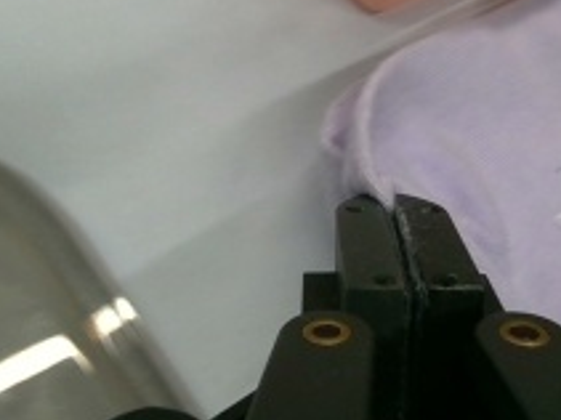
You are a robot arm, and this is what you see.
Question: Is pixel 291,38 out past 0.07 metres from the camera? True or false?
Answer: True.

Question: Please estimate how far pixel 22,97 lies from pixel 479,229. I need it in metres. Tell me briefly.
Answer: As the crow flies, pixel 22,97 to pixel 479,229 is 0.106 metres.

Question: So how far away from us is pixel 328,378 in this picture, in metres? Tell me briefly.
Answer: From where the picture was taken, pixel 328,378 is about 0.063 metres away.

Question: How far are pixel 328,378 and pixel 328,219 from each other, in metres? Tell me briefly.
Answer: Measured in 3D, the distance from pixel 328,378 to pixel 328,219 is 0.074 metres.

